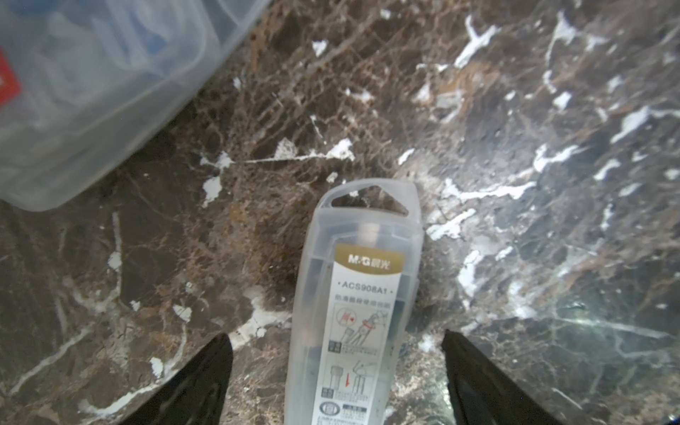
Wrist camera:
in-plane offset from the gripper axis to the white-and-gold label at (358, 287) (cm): right: 0.8 and up: 2.6
